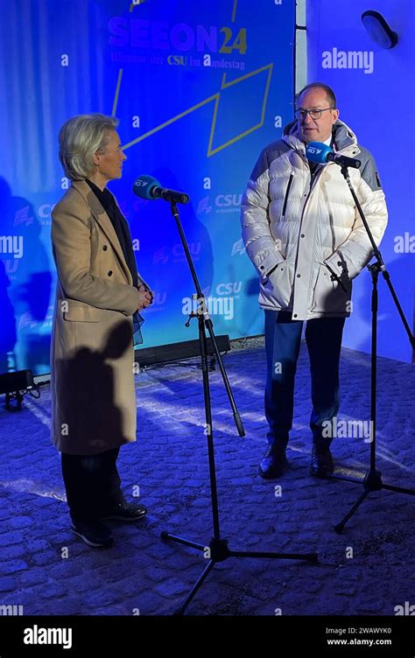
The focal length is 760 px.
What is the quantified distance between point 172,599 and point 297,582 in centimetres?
60

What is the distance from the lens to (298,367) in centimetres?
745

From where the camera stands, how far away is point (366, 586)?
11.6 ft

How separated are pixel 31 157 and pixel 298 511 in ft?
13.4

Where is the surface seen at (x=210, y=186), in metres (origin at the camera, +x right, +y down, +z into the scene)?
(0.03, -1.52, 8.05)

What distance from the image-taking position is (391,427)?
226 inches

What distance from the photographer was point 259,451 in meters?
5.37

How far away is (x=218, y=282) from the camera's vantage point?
8266 mm

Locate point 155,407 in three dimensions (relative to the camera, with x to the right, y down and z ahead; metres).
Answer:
(-0.45, 0.67, 6.46)

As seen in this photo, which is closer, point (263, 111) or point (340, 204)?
point (340, 204)

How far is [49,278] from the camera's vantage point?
22.8 ft

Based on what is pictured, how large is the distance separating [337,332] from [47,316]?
3.23m

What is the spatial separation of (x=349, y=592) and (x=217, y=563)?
0.68m

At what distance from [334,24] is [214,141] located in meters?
1.77

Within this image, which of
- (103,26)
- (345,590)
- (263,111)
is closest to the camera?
(345,590)

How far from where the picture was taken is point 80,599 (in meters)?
3.46

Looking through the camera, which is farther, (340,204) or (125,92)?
(125,92)

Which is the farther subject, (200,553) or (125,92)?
(125,92)

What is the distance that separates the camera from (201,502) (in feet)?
14.9

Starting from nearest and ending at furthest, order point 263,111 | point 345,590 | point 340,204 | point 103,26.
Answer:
point 345,590, point 340,204, point 103,26, point 263,111

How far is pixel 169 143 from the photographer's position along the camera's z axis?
25.1 feet

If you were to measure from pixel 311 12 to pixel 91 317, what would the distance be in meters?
5.99

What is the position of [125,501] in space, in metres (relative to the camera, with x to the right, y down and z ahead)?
(-0.47, 0.99, 4.32)
